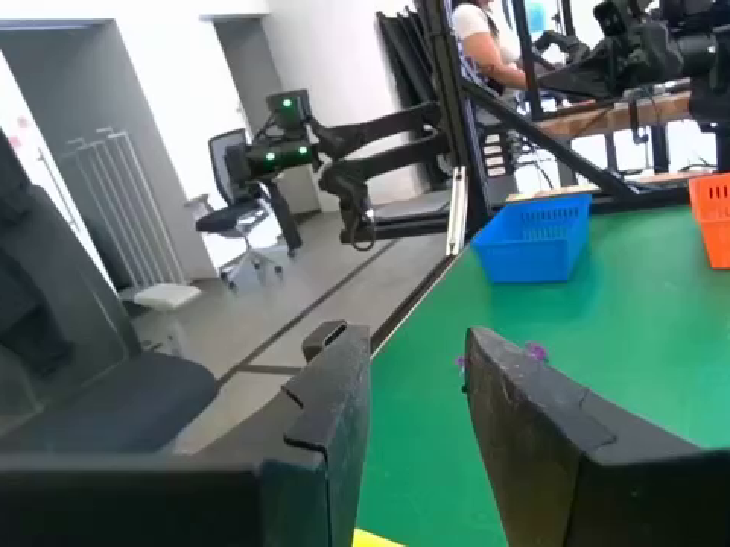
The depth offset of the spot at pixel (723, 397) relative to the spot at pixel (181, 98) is -3.13 metres.
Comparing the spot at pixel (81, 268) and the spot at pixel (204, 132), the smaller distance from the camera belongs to the spot at pixel (81, 268).
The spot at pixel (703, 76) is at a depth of 0.59 metres.
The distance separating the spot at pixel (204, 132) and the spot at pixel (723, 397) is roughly 3.70 metres.
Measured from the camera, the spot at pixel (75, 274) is 1.46 metres away.
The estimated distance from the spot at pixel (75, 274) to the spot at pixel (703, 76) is 1.55 metres.
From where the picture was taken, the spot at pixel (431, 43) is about 0.73 metres away.
